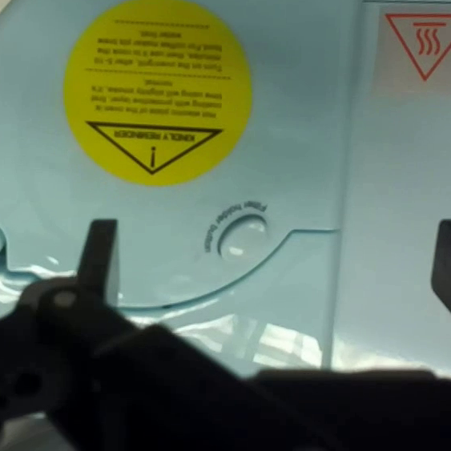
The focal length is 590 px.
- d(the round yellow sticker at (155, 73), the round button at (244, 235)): 6.7 centimeters.
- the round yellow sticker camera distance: 20.2 centimeters.
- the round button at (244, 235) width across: 1.7 centimeters.
